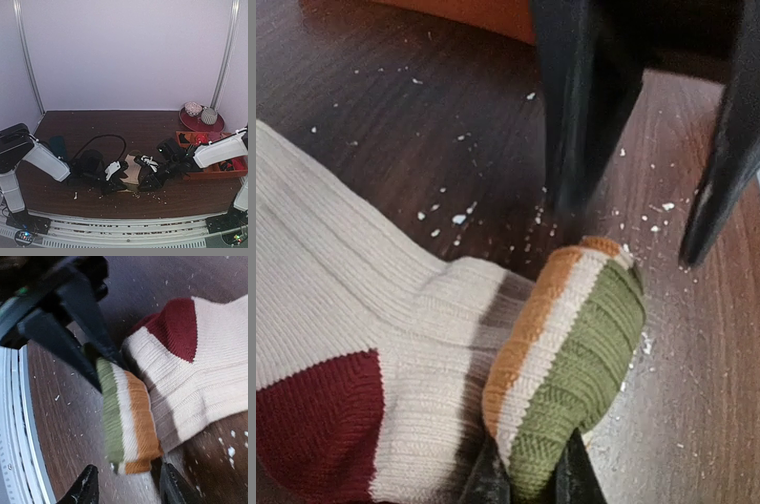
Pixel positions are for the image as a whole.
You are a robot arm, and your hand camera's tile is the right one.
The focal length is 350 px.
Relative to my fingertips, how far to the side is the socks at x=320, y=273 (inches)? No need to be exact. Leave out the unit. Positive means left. 3
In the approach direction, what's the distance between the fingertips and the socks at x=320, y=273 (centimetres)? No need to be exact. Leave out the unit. 3
